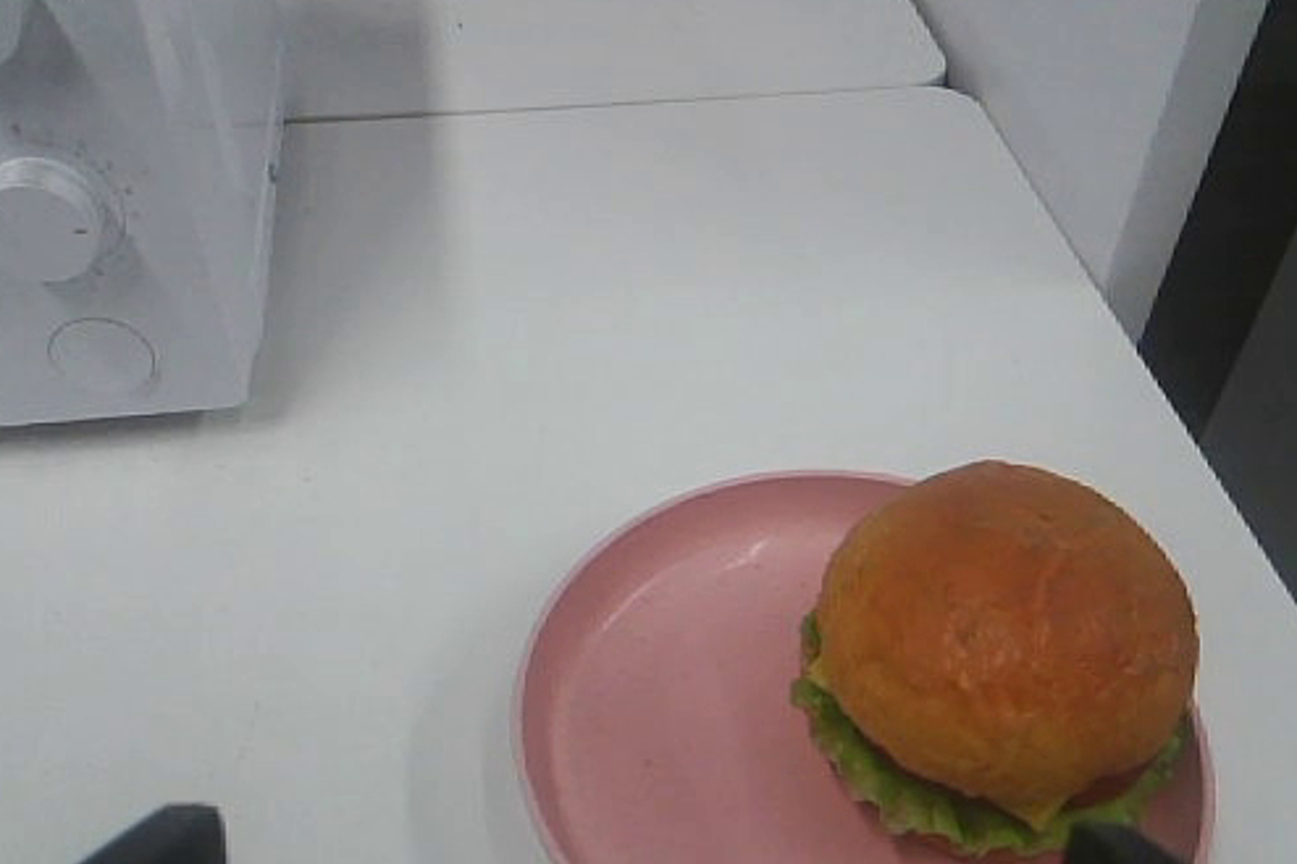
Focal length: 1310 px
For the pink plate at (681, 799) and the burger at (1001, 652), whose distance to the camera is larger?
Answer:
The pink plate.
Not the length, the width: how wide is the burger at (1001, 652)?
Answer:
Around 102 millimetres.
